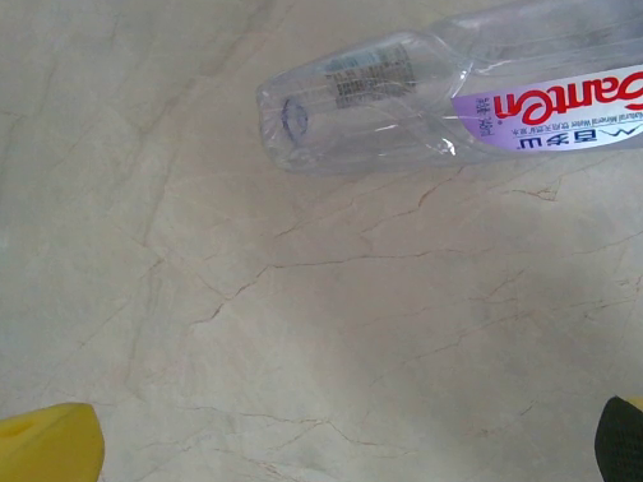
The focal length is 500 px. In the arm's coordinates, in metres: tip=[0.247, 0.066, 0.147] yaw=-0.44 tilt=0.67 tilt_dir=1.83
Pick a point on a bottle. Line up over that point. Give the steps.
Bottle: at (604, 64)
Where the gripper would land: (494, 327)
Error right in the image ≈ 0.046 m
Error up in the image ≈ 0.088 m
Image right, in the arm's axes = (cos(yaw), sin(yaw)) = (cos(-0.44), sin(-0.44)) = (0.905, -0.426)
Image up, in the arm's axes = (-sin(yaw), cos(yaw)) = (0.426, 0.905)
Move = error right * image right + error up * image up = 0.046 * (0.905, -0.426) + 0.088 * (0.426, 0.905) = (0.079, 0.060) m
Target = tip + move = (0.247, 0.066) + (0.079, 0.060) = (0.326, 0.126) m
Distance to move = sqrt(0.079^2 + 0.060^2) = 0.099 m
Lined up to begin with (within 0.02 m)? 0.099 >= 0.02, so no
